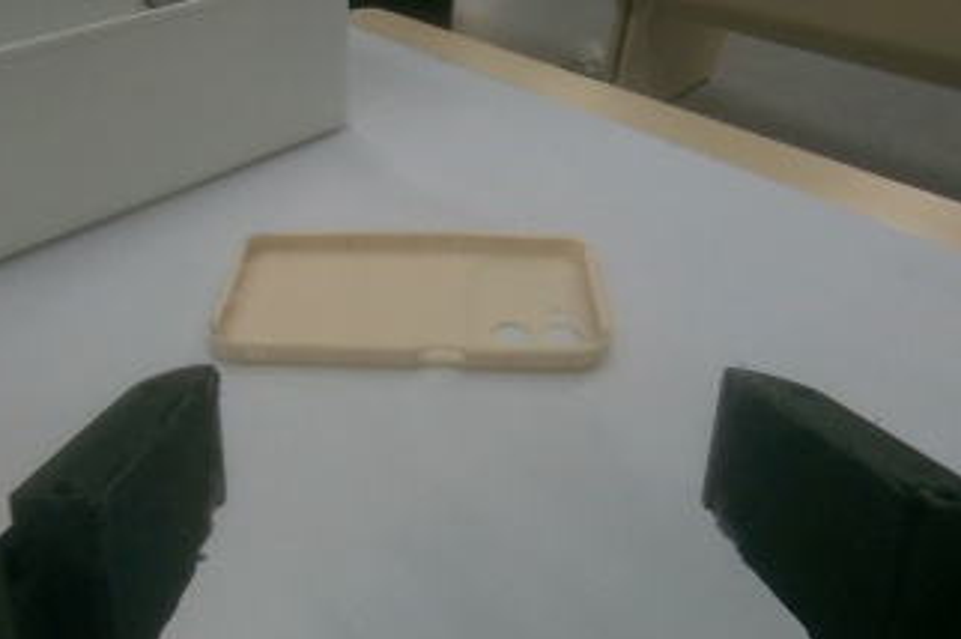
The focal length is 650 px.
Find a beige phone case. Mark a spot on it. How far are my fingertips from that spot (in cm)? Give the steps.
Where the fingertips would meet: pixel (455, 396), depth: about 11.2 cm
Beige phone case: pixel (350, 300), depth: about 29.6 cm
Forward = object depth - fingertip depth = 29.6 - 11.2 = 18.4 cm
Right of the fingertips: about -3.3 cm
Down from the fingertips: about -3.3 cm
Distance = sqrt(forward^2 + right^2 + down^2) = sqrt(18.4^2 + (-3.3)^2 + (-3.3)^2) = 19.0 cm
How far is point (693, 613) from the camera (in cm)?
19.2
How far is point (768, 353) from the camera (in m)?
0.268
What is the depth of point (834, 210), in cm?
34.5
